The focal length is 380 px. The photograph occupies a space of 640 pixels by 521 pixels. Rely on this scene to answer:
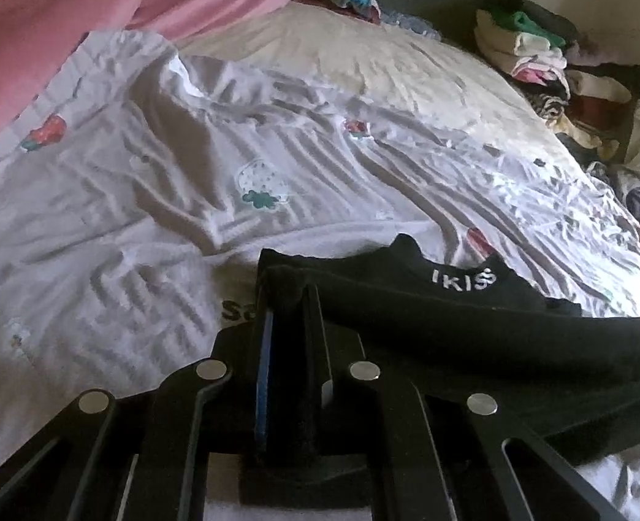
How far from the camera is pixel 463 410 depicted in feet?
0.24

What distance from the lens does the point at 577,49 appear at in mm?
1316

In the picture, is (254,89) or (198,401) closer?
(198,401)

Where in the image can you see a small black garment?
(482,331)

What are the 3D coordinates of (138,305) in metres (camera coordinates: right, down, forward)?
(-0.136, 0.037, 0.263)

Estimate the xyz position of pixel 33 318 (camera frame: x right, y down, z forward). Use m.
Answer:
(-0.213, 0.052, 0.224)

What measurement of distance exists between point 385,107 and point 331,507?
0.61 m

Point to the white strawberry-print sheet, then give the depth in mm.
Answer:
(139,196), 339 mm

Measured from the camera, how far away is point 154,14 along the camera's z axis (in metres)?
0.58

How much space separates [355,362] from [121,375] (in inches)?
8.16

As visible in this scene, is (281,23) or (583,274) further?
(281,23)

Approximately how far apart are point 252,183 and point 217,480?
28.9 cm

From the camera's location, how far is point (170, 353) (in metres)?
0.25

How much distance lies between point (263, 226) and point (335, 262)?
0.248 ft

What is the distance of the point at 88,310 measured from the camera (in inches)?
9.67

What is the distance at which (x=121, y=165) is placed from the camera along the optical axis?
0.36m

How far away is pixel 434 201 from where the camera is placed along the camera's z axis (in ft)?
1.59

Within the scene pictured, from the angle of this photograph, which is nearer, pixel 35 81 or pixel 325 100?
pixel 35 81

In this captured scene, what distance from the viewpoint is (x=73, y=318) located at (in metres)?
0.24
